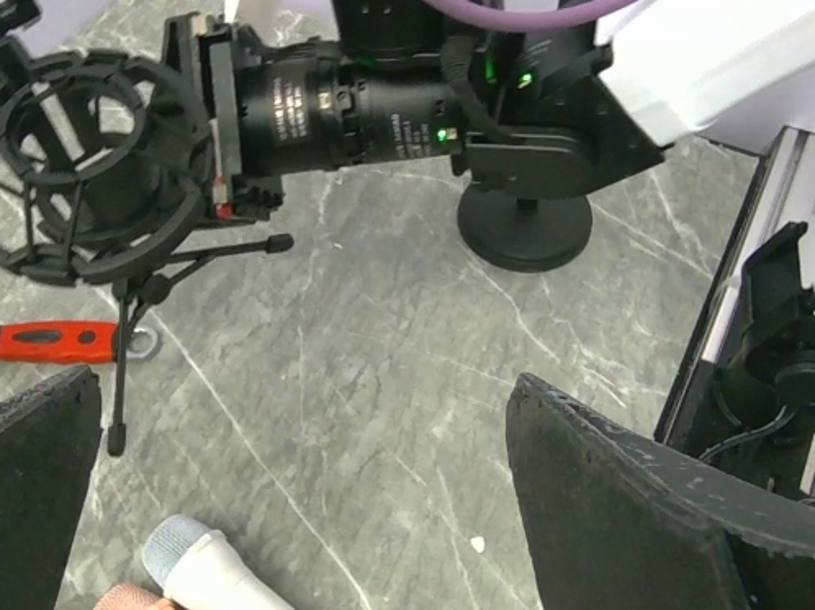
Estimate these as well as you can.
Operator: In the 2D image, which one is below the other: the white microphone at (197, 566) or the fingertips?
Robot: The white microphone at (197, 566).
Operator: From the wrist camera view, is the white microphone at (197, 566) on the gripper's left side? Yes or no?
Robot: Yes.
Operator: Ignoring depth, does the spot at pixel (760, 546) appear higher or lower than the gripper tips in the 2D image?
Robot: Lower.
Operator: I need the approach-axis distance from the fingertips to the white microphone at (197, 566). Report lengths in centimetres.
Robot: Approximately 5.9 centimetres.
